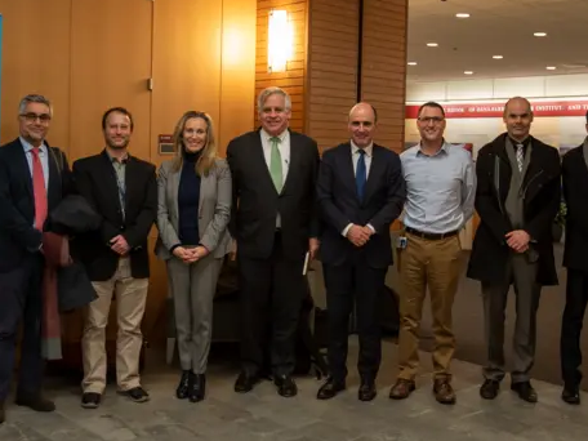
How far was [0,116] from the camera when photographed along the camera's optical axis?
16.5 feet

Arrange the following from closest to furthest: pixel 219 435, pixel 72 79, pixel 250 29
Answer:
pixel 219 435
pixel 72 79
pixel 250 29

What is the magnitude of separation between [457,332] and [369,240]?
8.02ft

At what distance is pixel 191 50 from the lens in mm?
6040

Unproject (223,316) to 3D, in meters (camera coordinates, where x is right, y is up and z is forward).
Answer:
(-0.48, -0.66, 5.30)

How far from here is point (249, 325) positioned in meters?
4.79

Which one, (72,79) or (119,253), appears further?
(72,79)

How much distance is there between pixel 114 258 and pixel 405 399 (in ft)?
6.37

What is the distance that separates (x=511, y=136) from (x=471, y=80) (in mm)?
14454

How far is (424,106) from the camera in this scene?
465 cm

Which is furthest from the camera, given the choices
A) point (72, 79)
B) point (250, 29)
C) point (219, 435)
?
point (250, 29)

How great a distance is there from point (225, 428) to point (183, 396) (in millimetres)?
560

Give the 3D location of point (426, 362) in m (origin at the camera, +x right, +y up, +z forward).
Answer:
(0.96, -1.03, 5.54)

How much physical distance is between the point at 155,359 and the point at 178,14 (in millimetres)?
2637

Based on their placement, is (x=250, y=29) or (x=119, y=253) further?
(x=250, y=29)

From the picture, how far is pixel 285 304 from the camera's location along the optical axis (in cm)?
474

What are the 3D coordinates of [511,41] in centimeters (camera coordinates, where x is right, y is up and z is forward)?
(356, 293, 1223)

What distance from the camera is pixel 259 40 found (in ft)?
21.0

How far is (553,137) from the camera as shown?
16.8 metres

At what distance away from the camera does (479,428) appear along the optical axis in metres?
4.20

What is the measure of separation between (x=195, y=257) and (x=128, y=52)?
2.04m

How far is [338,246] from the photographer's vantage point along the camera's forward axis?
15.0 ft
